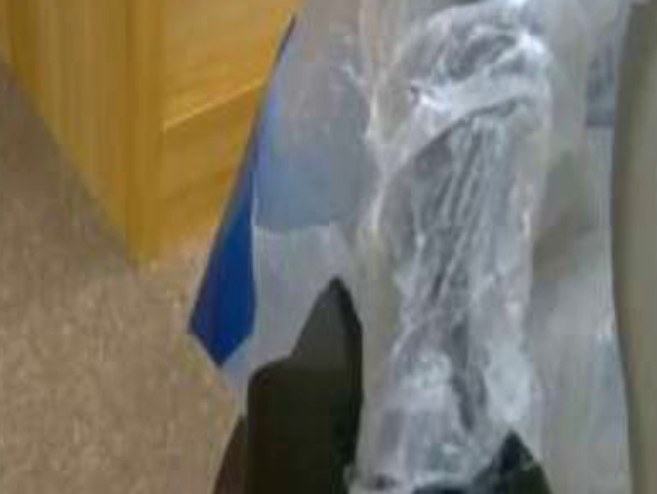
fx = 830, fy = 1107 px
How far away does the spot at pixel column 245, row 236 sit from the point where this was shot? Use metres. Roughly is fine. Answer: 0.17 m.
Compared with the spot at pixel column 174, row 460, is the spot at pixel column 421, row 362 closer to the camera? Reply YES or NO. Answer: YES.
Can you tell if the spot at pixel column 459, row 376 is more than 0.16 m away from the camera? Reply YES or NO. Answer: NO.
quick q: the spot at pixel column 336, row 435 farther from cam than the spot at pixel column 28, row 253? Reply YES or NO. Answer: NO.
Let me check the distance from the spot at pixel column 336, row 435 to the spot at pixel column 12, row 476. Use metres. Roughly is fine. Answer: 0.43 m.
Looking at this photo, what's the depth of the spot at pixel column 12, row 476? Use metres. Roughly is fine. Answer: 0.49 m.
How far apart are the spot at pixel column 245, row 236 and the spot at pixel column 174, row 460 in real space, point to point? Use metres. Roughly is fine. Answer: 0.37 m.
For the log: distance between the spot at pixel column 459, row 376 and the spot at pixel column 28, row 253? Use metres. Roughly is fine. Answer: 0.54 m.
